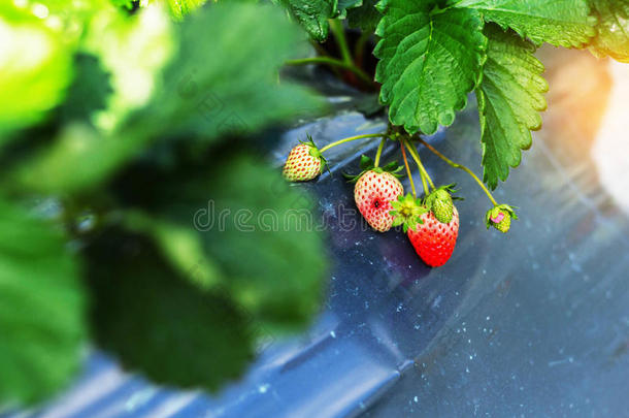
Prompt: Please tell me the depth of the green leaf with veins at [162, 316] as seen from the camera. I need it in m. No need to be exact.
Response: 0.23 meters.

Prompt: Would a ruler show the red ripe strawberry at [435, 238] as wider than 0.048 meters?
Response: No.

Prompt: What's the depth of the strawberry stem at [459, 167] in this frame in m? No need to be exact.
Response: 0.42 meters.

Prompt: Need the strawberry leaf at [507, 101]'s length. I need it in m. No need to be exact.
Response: 0.07 meters.

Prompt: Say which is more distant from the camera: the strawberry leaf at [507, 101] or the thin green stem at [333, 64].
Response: The thin green stem.

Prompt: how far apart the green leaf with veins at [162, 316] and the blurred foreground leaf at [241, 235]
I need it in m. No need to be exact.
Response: 0.03 meters.

